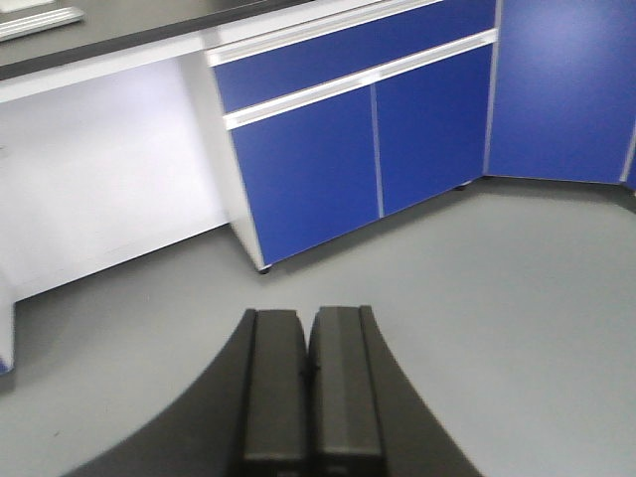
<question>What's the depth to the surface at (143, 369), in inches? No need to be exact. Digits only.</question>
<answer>47</answer>
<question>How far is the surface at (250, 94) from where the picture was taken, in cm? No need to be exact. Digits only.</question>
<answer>108</answer>
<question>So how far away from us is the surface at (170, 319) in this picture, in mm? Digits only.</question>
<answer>1328</answer>
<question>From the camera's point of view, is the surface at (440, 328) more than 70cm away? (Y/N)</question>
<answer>Y</answer>
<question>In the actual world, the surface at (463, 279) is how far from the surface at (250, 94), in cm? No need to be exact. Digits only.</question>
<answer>72</answer>
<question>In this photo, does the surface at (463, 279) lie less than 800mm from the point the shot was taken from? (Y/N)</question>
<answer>N</answer>
